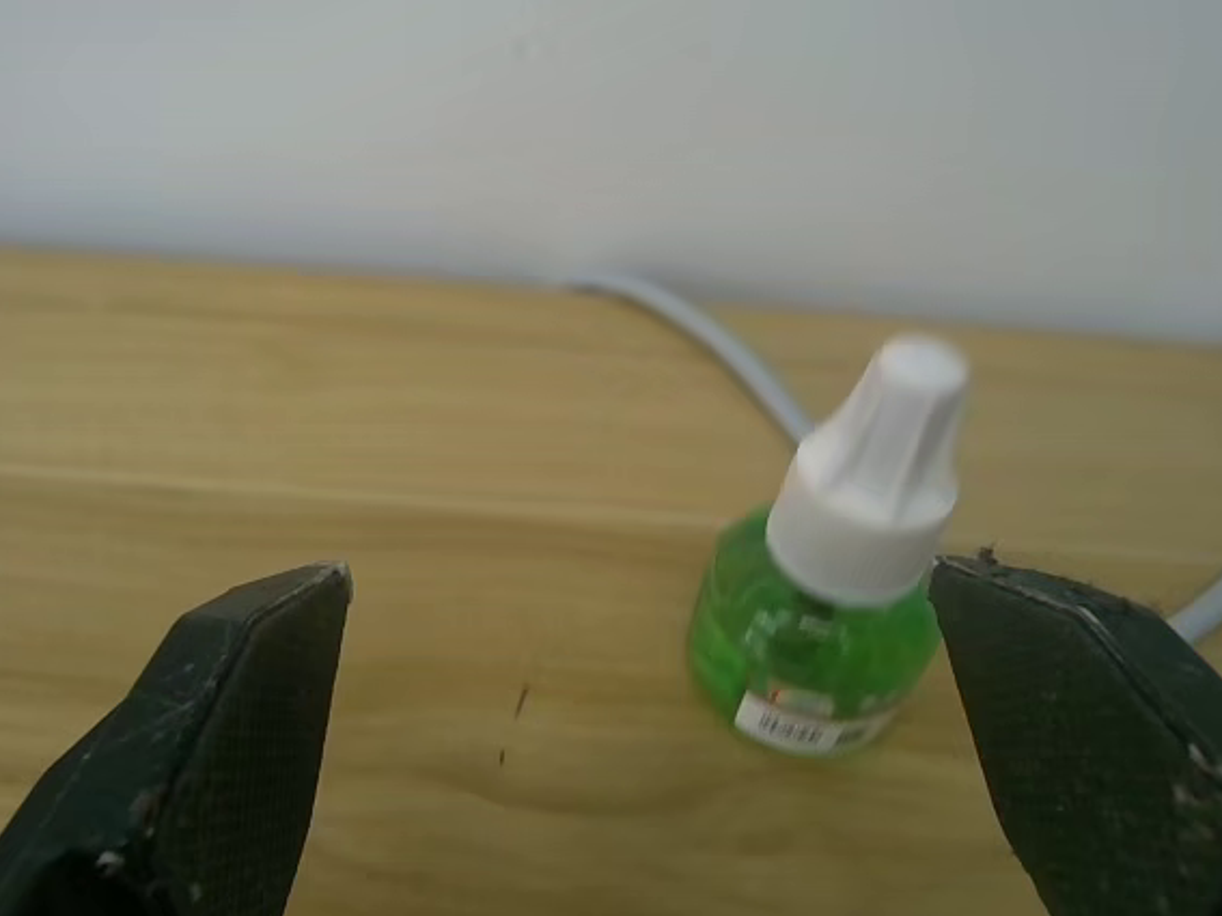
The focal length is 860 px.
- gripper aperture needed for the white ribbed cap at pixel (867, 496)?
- The white ribbed cap at pixel (867, 496) is approximately 2 centimetres in width.
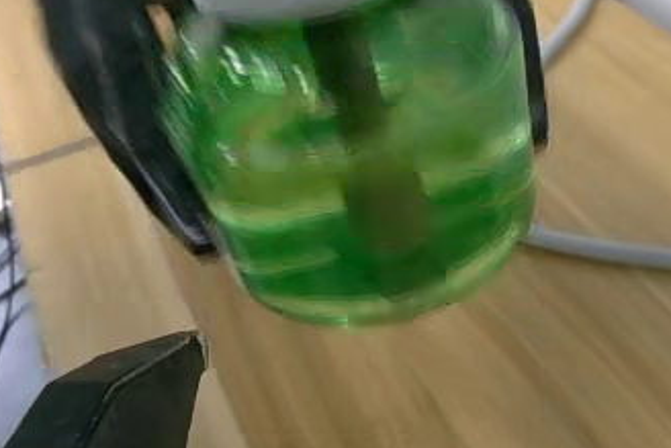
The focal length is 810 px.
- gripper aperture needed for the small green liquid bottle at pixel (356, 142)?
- The small green liquid bottle at pixel (356, 142) is approximately 4 centimetres in width.
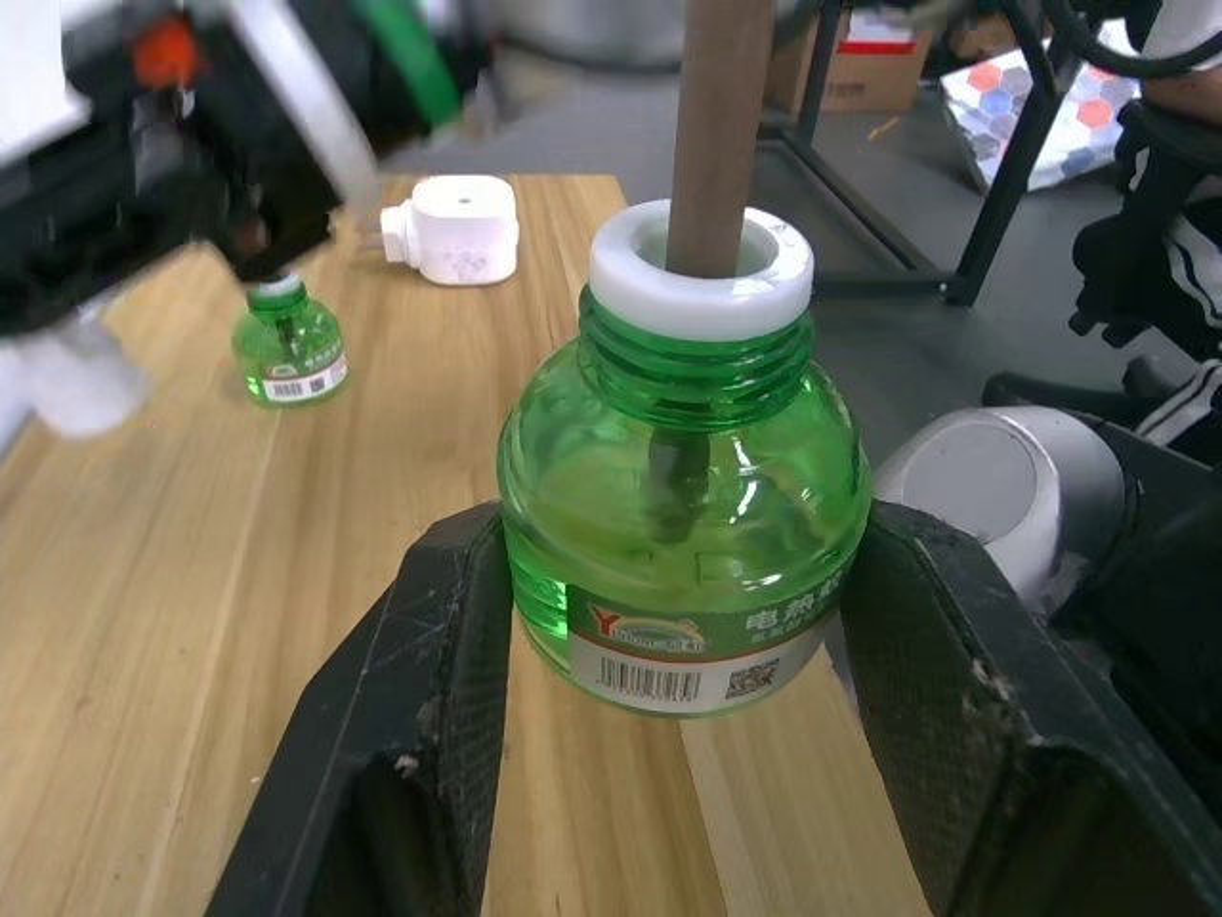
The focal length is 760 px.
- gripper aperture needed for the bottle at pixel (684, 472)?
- The bottle at pixel (684, 472) is approximately 4 centimetres in width.
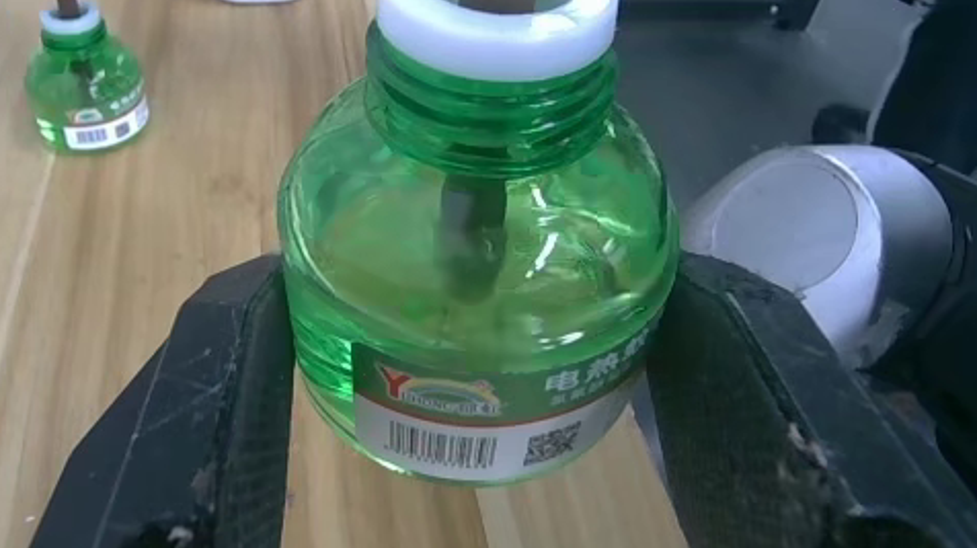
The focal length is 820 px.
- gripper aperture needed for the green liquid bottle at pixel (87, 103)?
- The green liquid bottle at pixel (87, 103) is approximately 4 centimetres in width.
